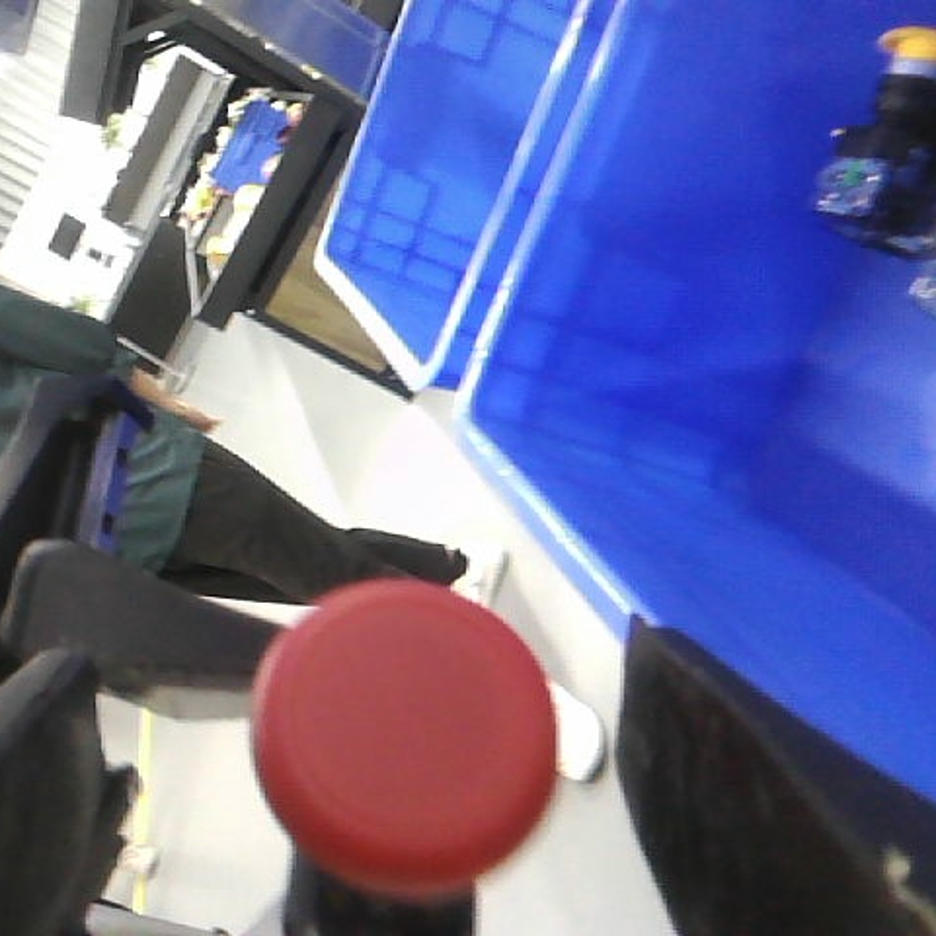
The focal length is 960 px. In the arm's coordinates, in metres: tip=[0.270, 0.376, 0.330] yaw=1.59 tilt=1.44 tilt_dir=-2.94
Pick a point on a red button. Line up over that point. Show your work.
Red button: at (404, 710)
Going straight down, the gripper lands at: (363, 709)
Offset right in the picture ≈ 0.003 m
Offset up in the picture ≈ -0.001 m
Picture right, in the arm's axes = (cos(yaw), sin(yaw)) = (cos(1.59), sin(1.59)) = (-0.019, 1.000)
Picture up, in the arm's axes = (-sin(yaw), cos(yaw)) = (-1.000, -0.019)
Move = offset right × picture right + offset up × picture up = 0.003 × (-0.019, 1.000) + (-0.001) × (-1.000, -0.019) = (0.001, 0.003) m
Target = tip + move = (0.270, 0.376) + (0.001, 0.003) = (0.271, 0.379) m
Distance to move = √(0.001² + 0.003²) = 0.003 m
Already lined up (within 0.02 m)? 0.003 < 0.02, so yes
